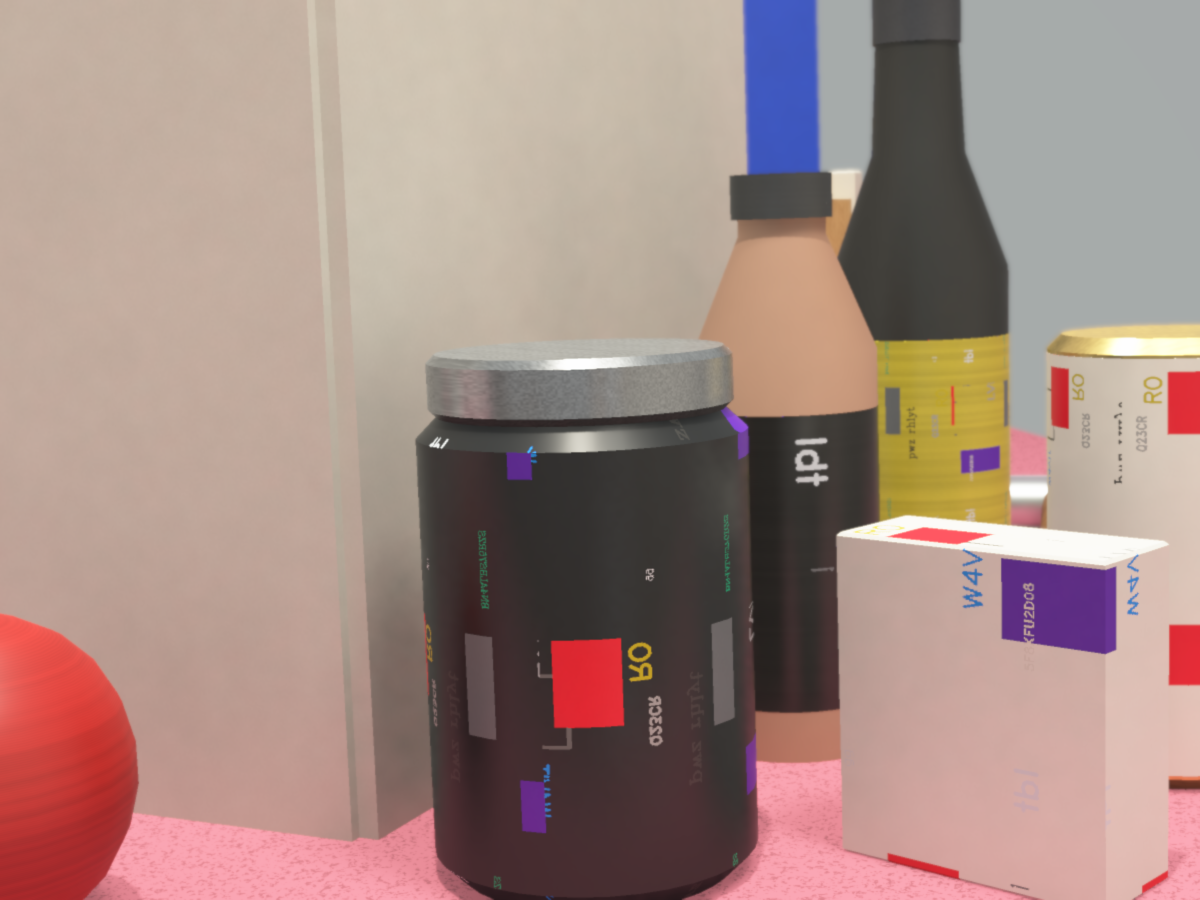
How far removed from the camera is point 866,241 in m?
0.611

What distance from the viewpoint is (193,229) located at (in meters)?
0.470

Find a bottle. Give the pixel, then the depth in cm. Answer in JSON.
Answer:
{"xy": [797, 445], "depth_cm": 51.6}

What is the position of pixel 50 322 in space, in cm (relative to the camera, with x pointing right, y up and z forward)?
(-14.9, 3.5, 49.4)

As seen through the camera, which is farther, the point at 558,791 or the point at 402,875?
the point at 402,875

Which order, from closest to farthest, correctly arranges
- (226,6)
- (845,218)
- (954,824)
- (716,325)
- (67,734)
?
(67,734), (954,824), (226,6), (716,325), (845,218)

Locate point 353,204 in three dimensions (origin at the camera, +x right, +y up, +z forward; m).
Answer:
(-0.062, 0.062, 0.457)

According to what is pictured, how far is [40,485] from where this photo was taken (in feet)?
1.650

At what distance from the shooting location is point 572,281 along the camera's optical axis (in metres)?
0.571

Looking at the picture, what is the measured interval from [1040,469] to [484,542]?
2.479 ft

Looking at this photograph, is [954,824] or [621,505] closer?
[621,505]

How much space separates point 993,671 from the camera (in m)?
0.417

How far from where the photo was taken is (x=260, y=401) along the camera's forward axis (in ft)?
1.535

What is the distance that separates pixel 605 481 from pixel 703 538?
2.8cm

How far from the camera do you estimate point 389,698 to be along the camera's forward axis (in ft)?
1.566

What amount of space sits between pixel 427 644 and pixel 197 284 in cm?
11.6

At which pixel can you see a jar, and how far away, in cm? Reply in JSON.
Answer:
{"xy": [588, 618], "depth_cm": 40.4}

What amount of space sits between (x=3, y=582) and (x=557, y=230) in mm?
193

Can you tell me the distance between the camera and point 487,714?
1.359ft
